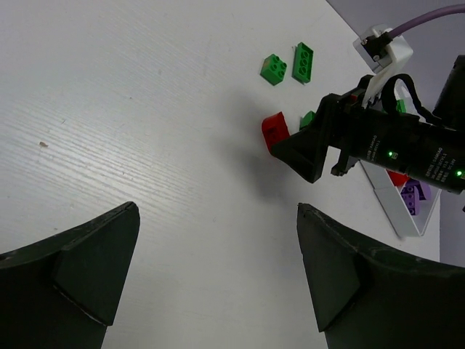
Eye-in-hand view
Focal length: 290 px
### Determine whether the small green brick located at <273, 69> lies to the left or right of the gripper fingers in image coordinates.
Right.

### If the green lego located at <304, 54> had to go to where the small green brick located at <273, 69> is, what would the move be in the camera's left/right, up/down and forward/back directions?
Left 6.4 centimeters, down 5.3 centimeters and back 6.9 centimeters.

